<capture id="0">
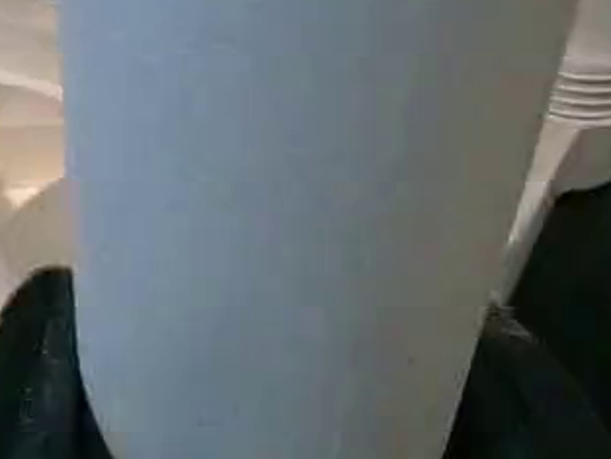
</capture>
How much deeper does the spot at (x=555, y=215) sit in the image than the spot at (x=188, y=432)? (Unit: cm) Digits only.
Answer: 28.6
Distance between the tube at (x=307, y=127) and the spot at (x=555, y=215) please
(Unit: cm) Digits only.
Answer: 31.5
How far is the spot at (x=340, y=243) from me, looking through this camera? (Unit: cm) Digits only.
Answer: 5.4
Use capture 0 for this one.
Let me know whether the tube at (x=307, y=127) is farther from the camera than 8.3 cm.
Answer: No
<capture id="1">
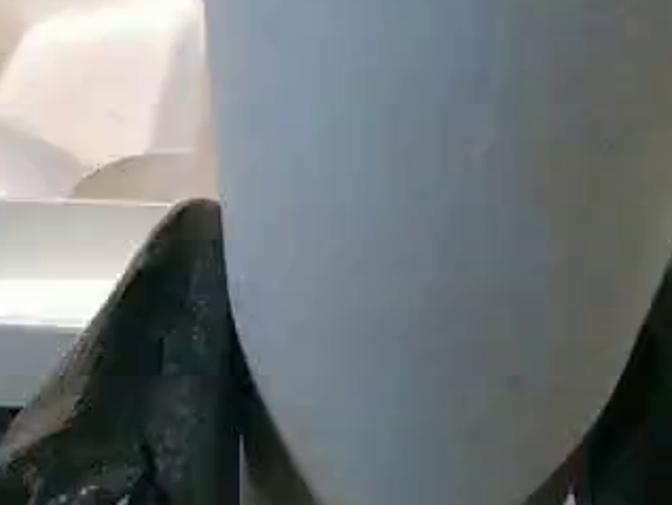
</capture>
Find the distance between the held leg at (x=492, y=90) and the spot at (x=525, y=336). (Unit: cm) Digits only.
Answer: 2.2
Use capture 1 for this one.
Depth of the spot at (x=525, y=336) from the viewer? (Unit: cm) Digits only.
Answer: 6.2
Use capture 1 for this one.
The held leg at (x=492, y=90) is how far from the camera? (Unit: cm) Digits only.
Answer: 4.8
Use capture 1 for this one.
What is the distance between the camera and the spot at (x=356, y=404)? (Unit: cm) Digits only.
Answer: 6.8
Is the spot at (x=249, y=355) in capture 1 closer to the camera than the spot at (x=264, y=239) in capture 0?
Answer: No
